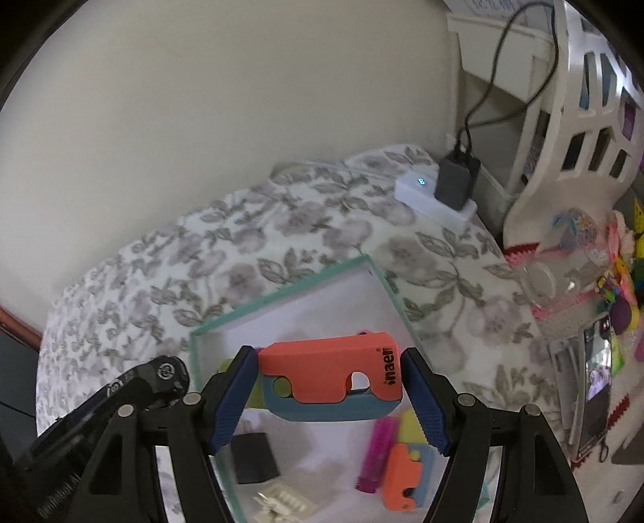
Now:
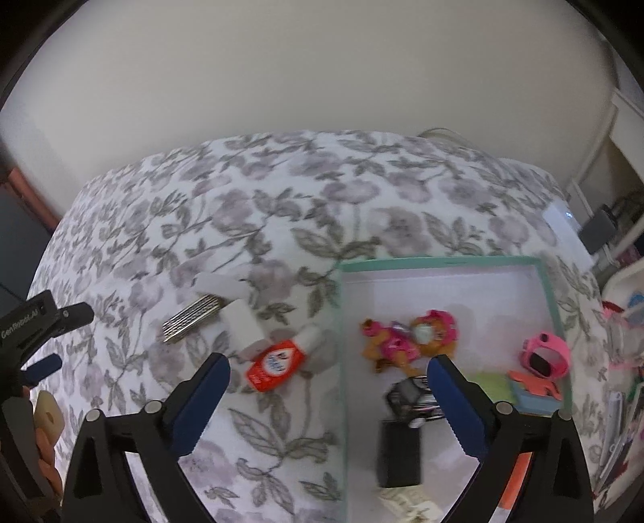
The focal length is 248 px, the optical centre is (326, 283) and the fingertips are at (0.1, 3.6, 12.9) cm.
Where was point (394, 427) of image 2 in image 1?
[239, 437]
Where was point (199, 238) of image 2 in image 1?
[127, 335]
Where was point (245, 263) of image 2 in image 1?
[153, 345]
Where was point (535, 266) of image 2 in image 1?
[369, 263]
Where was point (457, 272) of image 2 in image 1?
[284, 303]
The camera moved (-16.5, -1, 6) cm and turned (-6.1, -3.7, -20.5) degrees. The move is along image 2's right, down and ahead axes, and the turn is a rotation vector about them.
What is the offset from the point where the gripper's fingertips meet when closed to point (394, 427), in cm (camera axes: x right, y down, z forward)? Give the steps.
In image 1: (239, 437)
Lens distortion: too large to triangulate
Estimated depth ≈ 14.4 cm
Right of the camera ≈ 4.6 cm
Down from the camera ≈ 9.8 cm
From the fingertips = (right, down, depth) - fingertips = (4.6, 9.8, 14.4) - (0.1, 3.6, 12.9) = (4.5, 6.2, 1.5) cm
Between the fingers? no
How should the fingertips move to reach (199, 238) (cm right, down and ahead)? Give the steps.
In image 1: (127, 335)
Lens distortion: too large to triangulate
Estimated depth ≈ 28.2 cm
Right of the camera ≈ -16.1 cm
Down from the camera ≈ -5.7 cm
From the fingertips = (right, down, depth) - fingertips = (-16.1, -5.7, 28.2) - (0.1, 3.6, 12.9) = (-16.2, -9.3, 15.3) cm
Between the fingers? no
